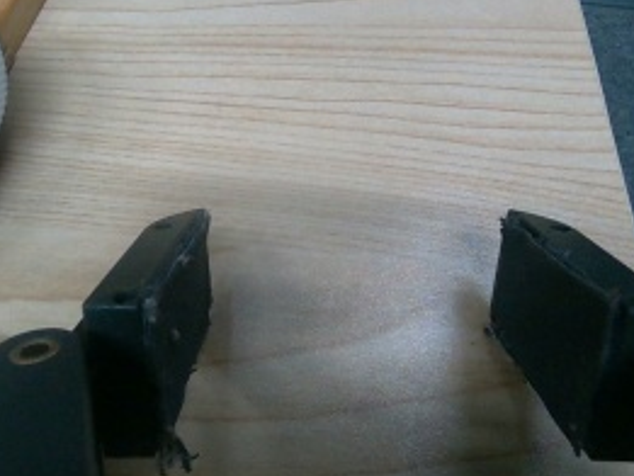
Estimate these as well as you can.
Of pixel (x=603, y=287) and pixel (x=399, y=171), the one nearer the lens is pixel (x=603, y=287).
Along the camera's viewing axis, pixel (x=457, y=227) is 12.0 cm out.
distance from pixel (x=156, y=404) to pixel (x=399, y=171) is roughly 8.0 cm
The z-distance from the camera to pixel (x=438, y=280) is 11.3 cm.
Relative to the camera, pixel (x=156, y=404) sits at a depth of 6.9 cm.
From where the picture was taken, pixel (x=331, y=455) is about 9.6 cm away.
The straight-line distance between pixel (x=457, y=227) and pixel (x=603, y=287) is 5.3 cm.
